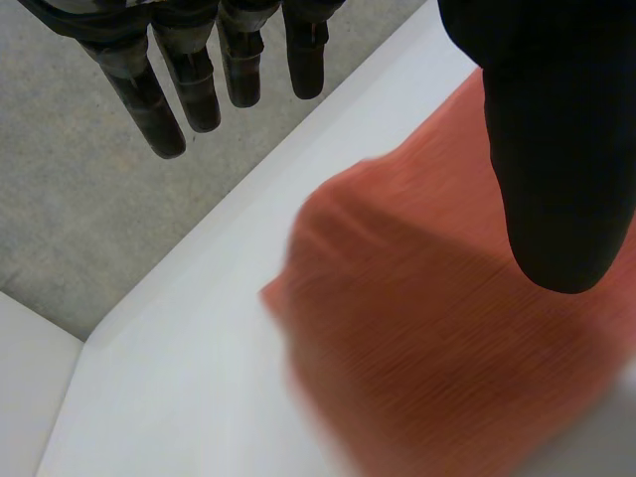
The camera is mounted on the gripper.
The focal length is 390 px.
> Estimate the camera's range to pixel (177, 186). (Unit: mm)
626 millimeters
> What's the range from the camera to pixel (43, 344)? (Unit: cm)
53.7 centimeters
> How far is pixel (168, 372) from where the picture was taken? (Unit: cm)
32.5 centimeters
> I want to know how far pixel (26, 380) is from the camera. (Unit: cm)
46.2 centimeters
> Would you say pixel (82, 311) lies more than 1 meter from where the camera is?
No
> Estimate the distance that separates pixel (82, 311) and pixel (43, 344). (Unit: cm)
9.0 centimeters
